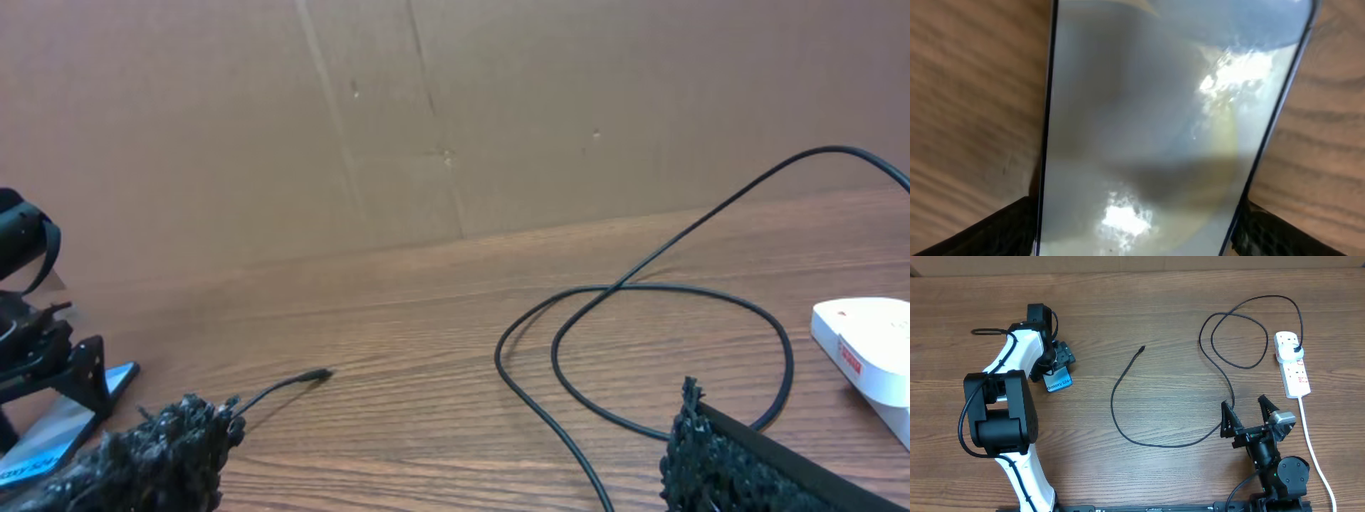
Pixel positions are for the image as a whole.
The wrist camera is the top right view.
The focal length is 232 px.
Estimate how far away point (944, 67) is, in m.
0.082
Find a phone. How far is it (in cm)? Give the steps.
Position in the image: (1152, 128)
Endpoints: (1045, 128), (1273, 128)
Span in the image = 1273 - 1045 = 228 px
Physical span ≈ 8.6 cm
Depth = focal length × physical span / span in the image = 232 × 8.6 / 228 = 8.8 cm
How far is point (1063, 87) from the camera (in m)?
0.082
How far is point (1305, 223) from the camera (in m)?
0.098
